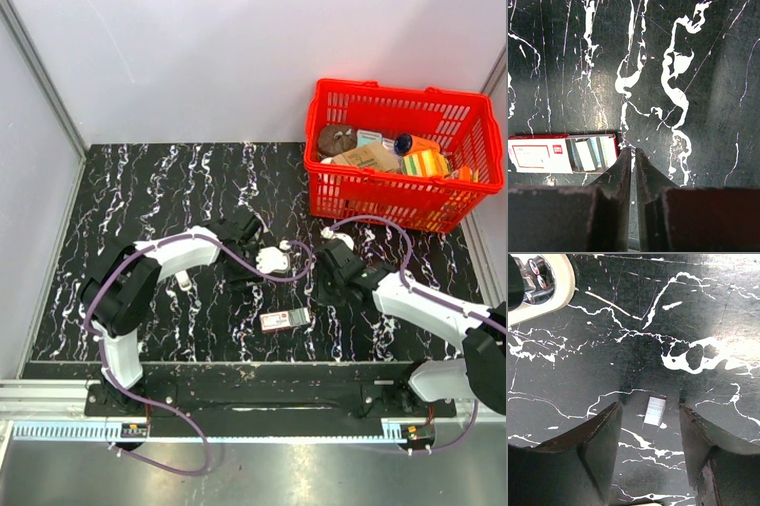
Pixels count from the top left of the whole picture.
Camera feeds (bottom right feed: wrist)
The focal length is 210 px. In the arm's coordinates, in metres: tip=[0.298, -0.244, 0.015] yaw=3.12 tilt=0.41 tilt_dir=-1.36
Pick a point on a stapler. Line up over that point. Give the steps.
Stapler: pixel (531, 285)
Where the gripper would land: (650, 404)
Error right in the picture ~ -0.056 m
Error up in the picture ~ 0.081 m
Picture right, in the arm's axes = (cos(yaw), sin(yaw)) = (cos(3.12), sin(3.12)) = (-1.000, 0.022)
Picture up, in the arm's axes = (-sin(yaw), cos(yaw)) = (-0.022, -1.000)
Move = error right * picture right + error up * picture up = -0.056 * (-1.000, 0.022) + 0.081 * (-0.022, -1.000) = (0.054, -0.082) m
Goal = tip + move = (0.298, -0.244) + (0.054, -0.082) = (0.352, -0.326) m
Length of the move = sqrt(0.054**2 + (-0.082)**2) = 0.098 m
Already lined up (within 0.02 m)? 0.098 >= 0.02, so no
